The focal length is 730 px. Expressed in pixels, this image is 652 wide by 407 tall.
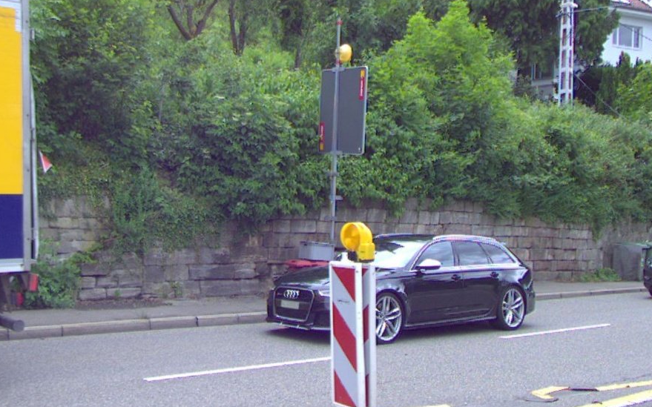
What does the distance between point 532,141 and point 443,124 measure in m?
3.37

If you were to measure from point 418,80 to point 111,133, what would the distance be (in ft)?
27.3

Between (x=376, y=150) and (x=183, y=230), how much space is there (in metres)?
5.16

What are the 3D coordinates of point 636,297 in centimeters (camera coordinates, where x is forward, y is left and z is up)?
(1723, -649, -196)

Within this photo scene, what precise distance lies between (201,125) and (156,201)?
2071mm

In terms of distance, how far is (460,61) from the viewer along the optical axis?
20321mm

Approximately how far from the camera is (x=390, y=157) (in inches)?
647

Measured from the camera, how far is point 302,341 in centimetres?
952

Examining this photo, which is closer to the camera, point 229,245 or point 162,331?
point 162,331

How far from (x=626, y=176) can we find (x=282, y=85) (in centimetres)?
1412

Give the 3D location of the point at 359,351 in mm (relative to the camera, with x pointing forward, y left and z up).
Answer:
(5456, -222, -1038)

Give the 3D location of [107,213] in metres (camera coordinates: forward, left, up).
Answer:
(12.62, 3.90, -0.17)

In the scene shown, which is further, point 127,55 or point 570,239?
point 570,239

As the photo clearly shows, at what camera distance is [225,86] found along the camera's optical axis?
14.5m

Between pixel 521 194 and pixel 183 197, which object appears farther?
pixel 521 194

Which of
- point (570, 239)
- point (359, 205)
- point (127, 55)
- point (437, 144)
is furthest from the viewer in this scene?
point (570, 239)

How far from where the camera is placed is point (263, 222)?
573 inches

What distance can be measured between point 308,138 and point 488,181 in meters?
5.98

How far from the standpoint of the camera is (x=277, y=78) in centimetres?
1508

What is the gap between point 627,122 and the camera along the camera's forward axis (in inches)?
1056

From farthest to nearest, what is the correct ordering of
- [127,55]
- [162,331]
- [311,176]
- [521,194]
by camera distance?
1. [521,194]
2. [311,176]
3. [127,55]
4. [162,331]

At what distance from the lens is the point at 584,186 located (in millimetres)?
22403

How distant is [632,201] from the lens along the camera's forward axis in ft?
78.6
